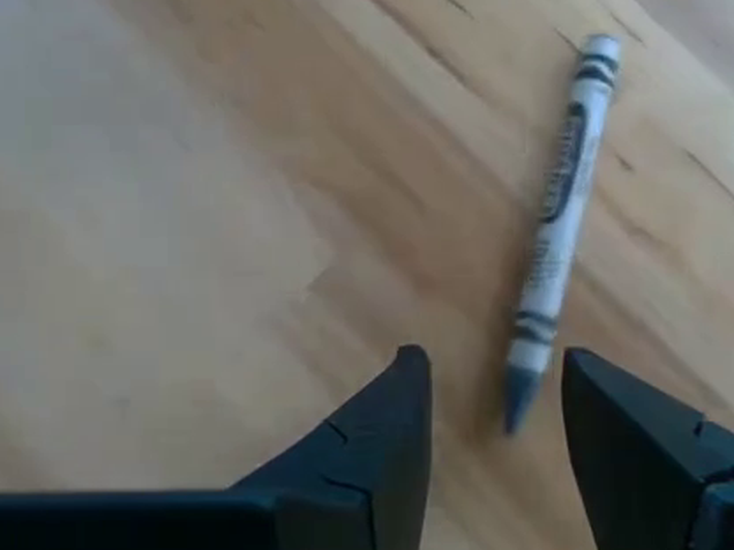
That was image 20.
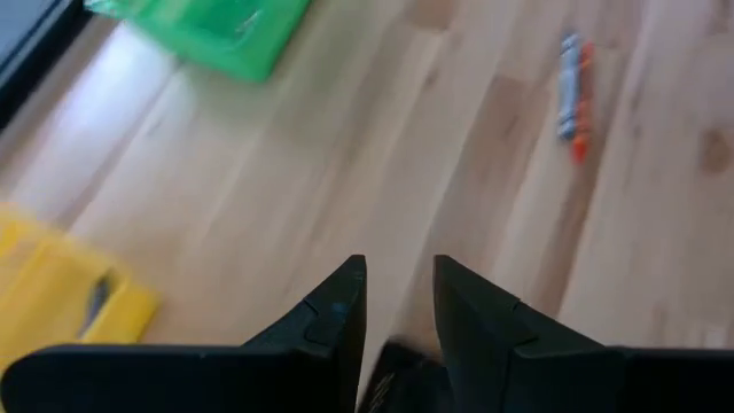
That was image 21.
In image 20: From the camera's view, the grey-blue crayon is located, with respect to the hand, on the right.
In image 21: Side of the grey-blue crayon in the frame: right.
